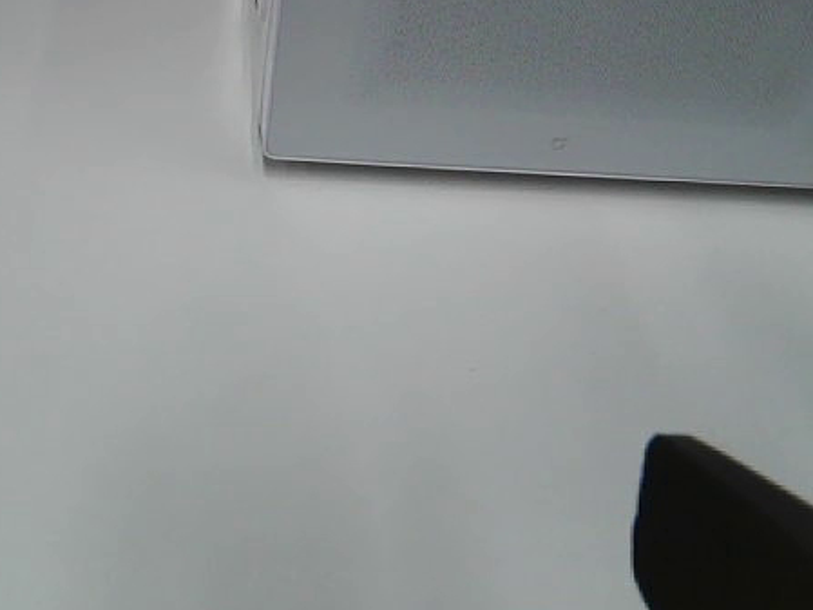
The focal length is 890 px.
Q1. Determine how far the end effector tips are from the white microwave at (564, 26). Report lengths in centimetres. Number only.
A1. 39.9

